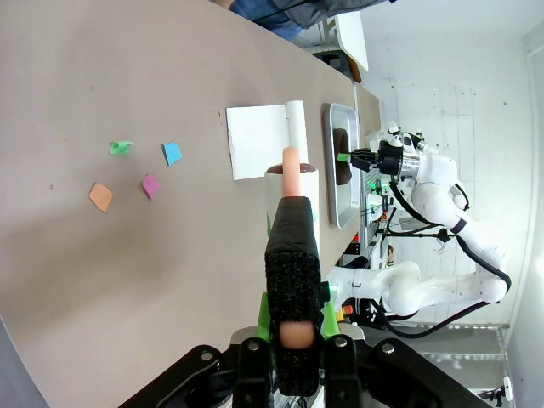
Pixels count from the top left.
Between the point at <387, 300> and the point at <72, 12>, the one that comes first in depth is the point at <72, 12>.
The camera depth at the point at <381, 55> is three hundred forty-five centimetres.
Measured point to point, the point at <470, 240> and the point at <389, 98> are three hundred twenty-seven centimetres apart.
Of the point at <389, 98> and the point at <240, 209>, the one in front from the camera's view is the point at <240, 209>.
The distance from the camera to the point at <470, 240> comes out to seventy-six centimetres.
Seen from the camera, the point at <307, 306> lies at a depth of eleven centimetres.
